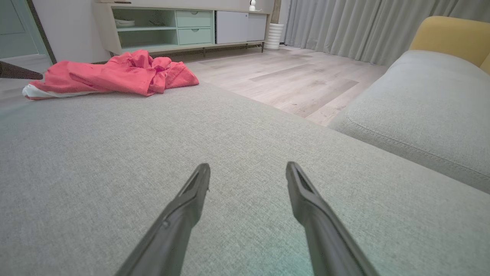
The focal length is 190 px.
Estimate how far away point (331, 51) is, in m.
3.131
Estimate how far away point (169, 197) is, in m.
0.154
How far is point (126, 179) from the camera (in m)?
0.168
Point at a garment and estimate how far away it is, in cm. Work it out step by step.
Location: (138, 74)
Endpoints: (45, 76), (190, 71)
Size in the image = sqrt((190 - 45)^2 + (76 - 71)^2) = 145 px
Physical size ≈ 27.1 cm
Depth = focal length * physical size / size in the image = 190 * 27.1 / 145 = 35.5 cm
